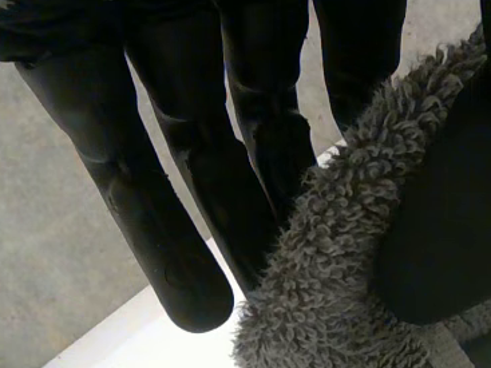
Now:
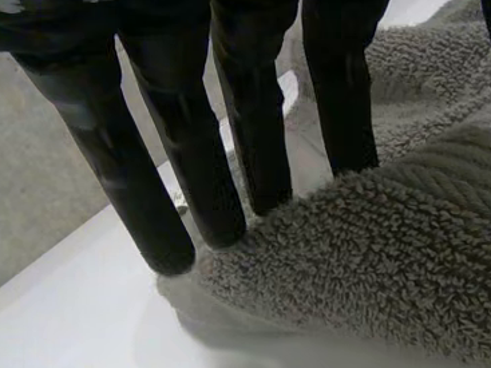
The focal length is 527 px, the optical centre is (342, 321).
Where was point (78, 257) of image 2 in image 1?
[157, 318]
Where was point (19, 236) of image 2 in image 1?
[96, 292]
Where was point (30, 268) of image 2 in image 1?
[105, 323]
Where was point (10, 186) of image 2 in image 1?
[90, 247]
